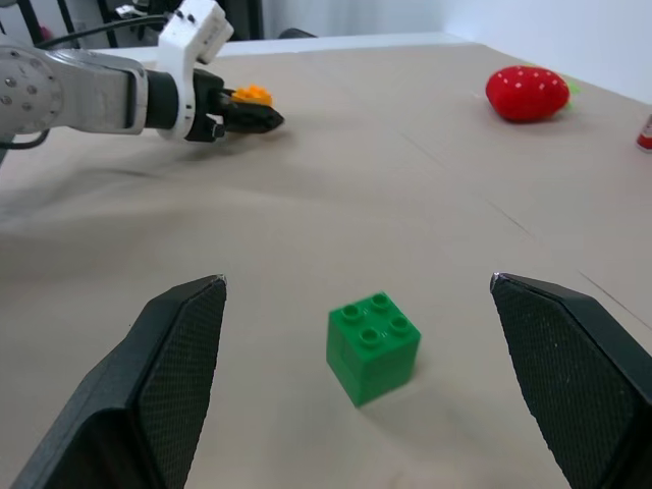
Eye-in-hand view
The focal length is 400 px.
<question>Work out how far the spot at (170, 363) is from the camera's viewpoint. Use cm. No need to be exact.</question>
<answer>7cm</answer>
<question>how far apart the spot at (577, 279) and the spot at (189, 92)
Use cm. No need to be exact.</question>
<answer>32cm</answer>
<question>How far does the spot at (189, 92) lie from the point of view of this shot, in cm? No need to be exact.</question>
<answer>34cm</answer>
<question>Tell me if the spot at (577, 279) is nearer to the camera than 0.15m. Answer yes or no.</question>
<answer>no</answer>
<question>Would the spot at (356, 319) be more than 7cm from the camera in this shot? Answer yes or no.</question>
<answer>yes</answer>
